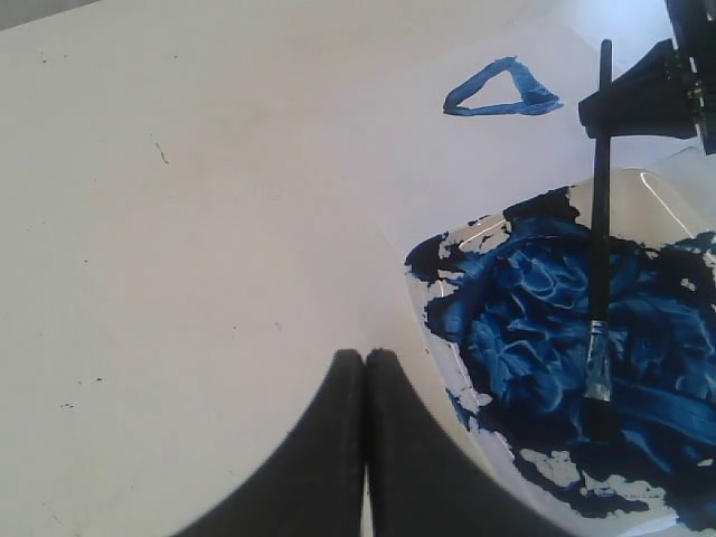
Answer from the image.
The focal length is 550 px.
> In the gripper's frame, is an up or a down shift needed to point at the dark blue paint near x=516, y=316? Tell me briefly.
Go down.
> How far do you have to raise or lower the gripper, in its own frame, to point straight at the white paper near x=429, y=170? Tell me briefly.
You'd move 0.035 m down.
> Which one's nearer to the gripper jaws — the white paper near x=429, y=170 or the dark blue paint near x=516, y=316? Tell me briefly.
Nearer: the dark blue paint
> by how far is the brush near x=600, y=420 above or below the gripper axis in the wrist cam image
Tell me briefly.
Moving 0.150 m down aligns it.
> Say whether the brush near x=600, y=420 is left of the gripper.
Nope.
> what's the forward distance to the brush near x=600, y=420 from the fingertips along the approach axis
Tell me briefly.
The brush near x=600, y=420: 0.182 m.
